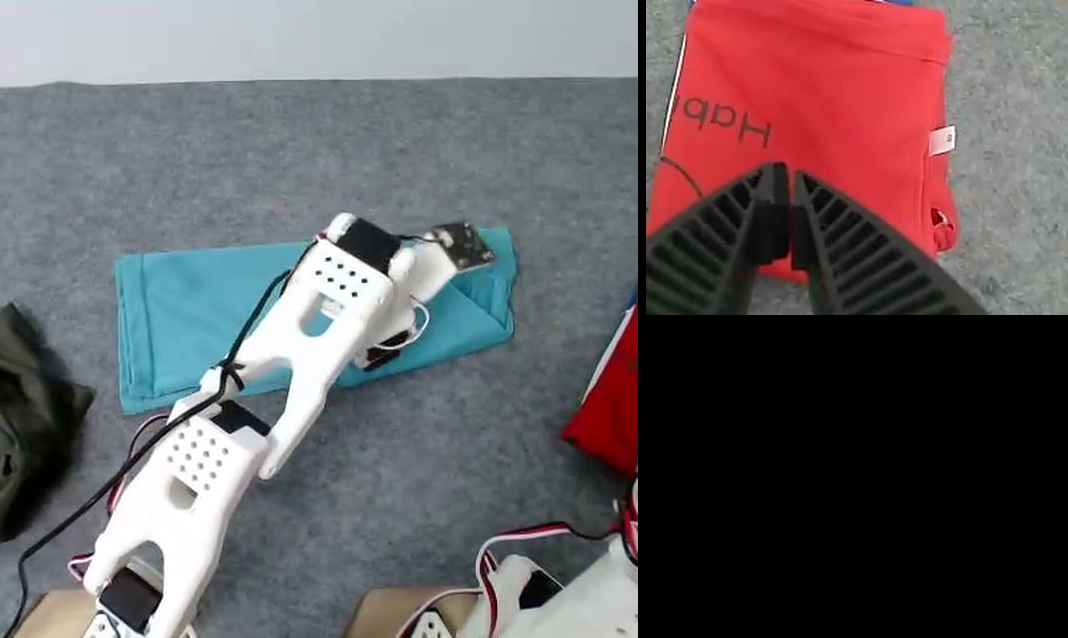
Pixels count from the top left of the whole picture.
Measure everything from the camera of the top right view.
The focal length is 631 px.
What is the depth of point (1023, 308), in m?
0.377
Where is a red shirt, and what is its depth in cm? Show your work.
Pixel: (809, 106)
Edge pixels: (670, 95), (944, 118)
Size in pixels = √((944 - 670)² + (118 - 95)²) = 275 px
Real size ≈ 15.2 cm
Distance from the camera = focal length × real size / size in pixels = 631 × 15.2 / 275 = 34.9 cm
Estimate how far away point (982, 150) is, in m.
0.420
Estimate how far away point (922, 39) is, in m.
0.363
